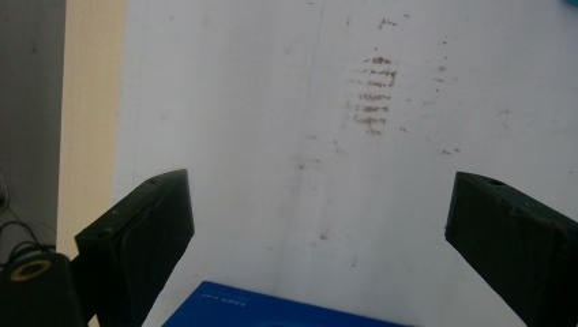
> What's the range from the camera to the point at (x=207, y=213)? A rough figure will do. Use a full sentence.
The z-distance from the camera to the point at (x=207, y=213) is 321 millimeters.
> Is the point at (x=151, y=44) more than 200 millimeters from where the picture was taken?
Yes.
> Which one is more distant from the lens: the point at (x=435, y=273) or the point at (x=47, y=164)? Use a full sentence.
Between the point at (x=435, y=273) and the point at (x=47, y=164), the more distant from the lens is the point at (x=47, y=164).
